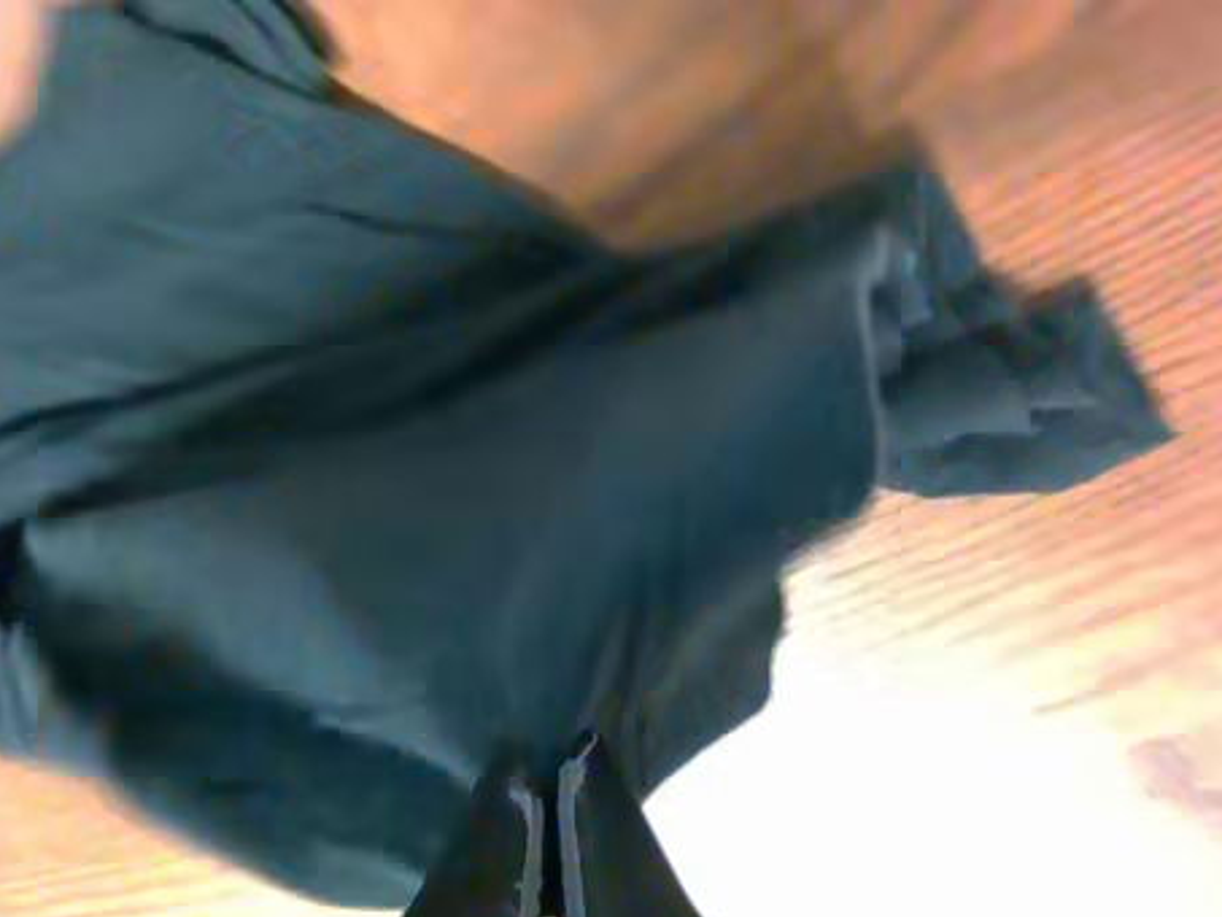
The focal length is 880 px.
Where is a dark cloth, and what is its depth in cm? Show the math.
Location: (300, 484)
Opposite edges: (311, 895), (496, 179)
Size in the image = √((496 - 311)² + (895 - 179)²) = 740 px
True size ≈ 25.2 cm
Distance = focal length · true size / size in the image = 880 · 25.2 / 740 = 30.0 cm
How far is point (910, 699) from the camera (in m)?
0.25
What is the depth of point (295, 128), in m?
0.27
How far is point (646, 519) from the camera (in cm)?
25.4
